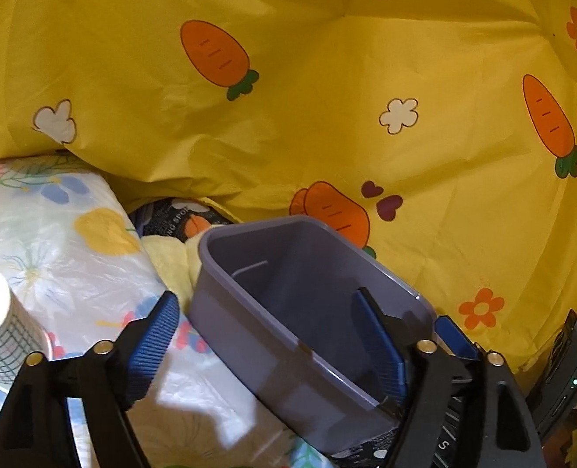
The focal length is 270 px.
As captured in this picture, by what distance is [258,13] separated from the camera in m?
0.299

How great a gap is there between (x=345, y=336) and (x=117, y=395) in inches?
14.25

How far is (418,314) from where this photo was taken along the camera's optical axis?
31.7 cm

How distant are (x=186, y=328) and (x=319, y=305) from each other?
227 mm

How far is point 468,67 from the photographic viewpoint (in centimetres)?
28.0

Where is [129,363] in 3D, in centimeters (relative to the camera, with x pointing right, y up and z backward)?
(-4.8, -4.1, -6.5)

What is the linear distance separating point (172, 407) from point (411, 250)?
41.1 cm

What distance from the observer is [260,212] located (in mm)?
521

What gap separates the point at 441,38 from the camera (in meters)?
0.287

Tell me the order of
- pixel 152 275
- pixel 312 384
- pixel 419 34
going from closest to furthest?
pixel 312 384 → pixel 152 275 → pixel 419 34

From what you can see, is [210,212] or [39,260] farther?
[210,212]

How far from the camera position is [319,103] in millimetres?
426

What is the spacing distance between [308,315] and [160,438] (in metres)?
0.297

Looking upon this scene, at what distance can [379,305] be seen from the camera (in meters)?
0.348

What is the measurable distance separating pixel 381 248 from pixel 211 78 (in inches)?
15.76

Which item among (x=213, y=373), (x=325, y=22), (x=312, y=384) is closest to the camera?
(x=312, y=384)

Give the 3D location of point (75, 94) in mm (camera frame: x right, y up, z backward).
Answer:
(-232, 154, -194)

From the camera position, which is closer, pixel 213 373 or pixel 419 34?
pixel 213 373

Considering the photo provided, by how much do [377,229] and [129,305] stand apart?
0.394 meters

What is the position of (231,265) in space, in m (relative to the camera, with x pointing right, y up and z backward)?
(-0.059, -0.032, -0.272)

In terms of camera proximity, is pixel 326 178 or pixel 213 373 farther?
pixel 326 178

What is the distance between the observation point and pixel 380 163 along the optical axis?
387 millimetres

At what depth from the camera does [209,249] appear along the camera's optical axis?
0.219 meters
